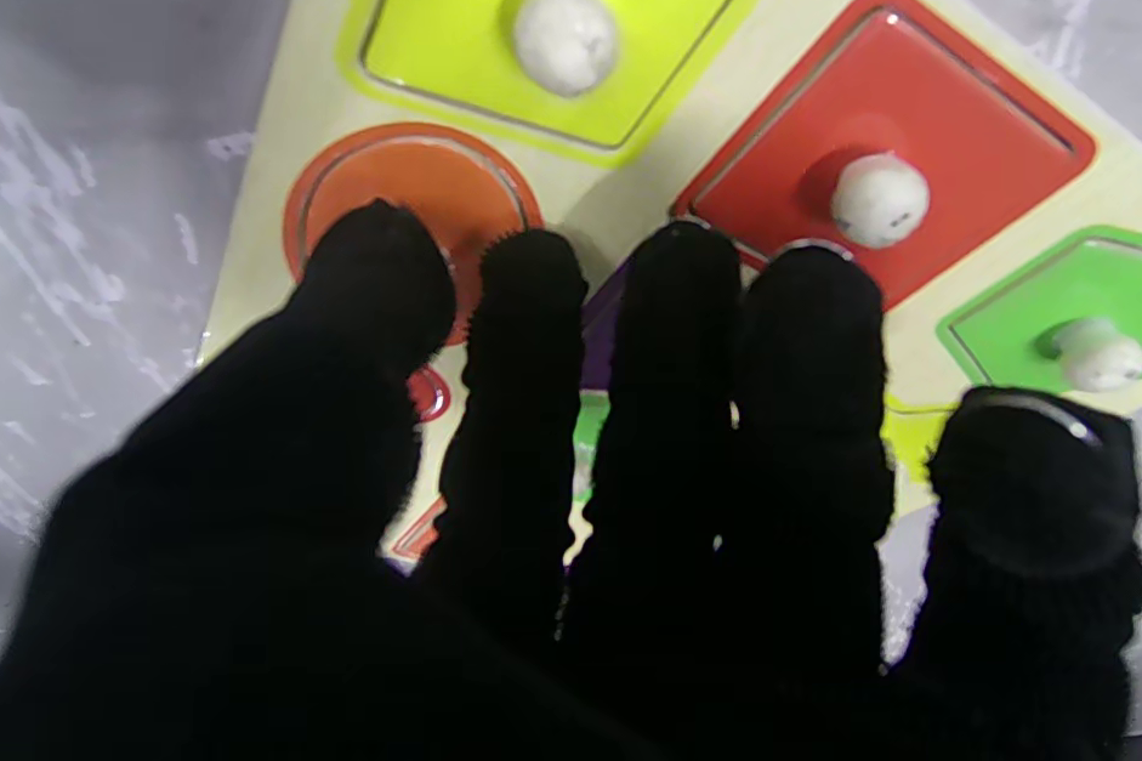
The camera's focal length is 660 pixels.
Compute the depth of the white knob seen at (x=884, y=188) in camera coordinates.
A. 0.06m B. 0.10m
B. 0.10m
